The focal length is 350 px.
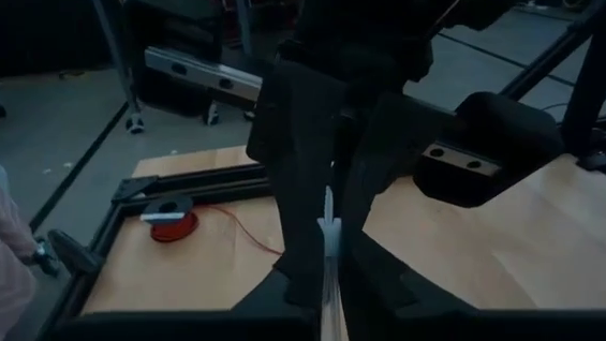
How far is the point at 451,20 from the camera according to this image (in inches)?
5.49

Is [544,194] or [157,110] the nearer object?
[544,194]

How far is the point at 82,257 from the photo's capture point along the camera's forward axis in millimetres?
399

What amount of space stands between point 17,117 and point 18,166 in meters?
1.093

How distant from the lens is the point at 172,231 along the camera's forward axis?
1.481 feet

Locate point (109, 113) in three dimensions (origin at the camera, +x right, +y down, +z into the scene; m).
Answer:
(-1.615, -0.480, 2.883)

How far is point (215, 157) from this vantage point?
2.062 ft

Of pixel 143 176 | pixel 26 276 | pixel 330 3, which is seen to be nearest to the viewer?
pixel 330 3

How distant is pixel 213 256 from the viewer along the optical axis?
0.428 meters

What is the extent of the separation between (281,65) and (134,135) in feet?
8.649

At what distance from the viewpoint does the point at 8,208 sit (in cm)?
106.0

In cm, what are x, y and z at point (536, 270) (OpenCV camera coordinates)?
(25.2, 10.8, 36.9)

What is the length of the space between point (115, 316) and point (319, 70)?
0.384 feet

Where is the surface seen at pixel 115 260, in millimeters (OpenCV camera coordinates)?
(-240, 114, 437)

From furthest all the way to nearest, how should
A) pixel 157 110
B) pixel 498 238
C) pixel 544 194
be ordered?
pixel 157 110 > pixel 544 194 > pixel 498 238

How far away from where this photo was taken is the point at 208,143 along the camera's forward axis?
2247 mm

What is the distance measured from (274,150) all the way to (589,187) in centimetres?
53.1

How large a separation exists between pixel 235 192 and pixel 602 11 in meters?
0.548

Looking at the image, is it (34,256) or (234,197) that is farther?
(34,256)

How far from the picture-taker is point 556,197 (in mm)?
467

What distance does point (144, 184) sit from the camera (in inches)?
21.26

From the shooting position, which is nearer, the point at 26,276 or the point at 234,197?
the point at 234,197

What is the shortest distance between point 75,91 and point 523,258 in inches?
160.07
